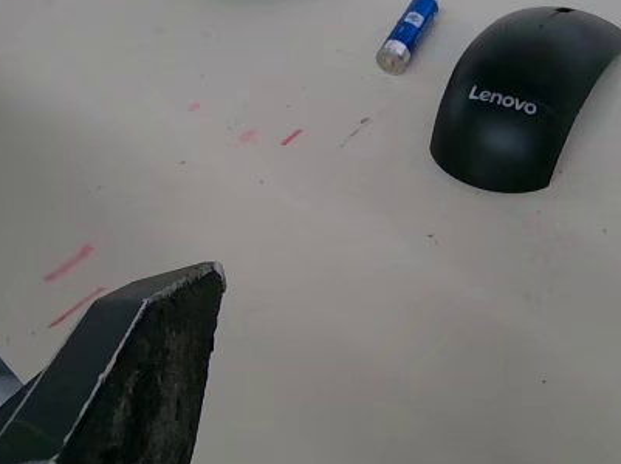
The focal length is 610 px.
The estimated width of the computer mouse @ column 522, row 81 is 48 millimetres.
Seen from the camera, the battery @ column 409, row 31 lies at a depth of 270 millimetres.
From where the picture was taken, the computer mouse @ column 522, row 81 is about 217 millimetres away.
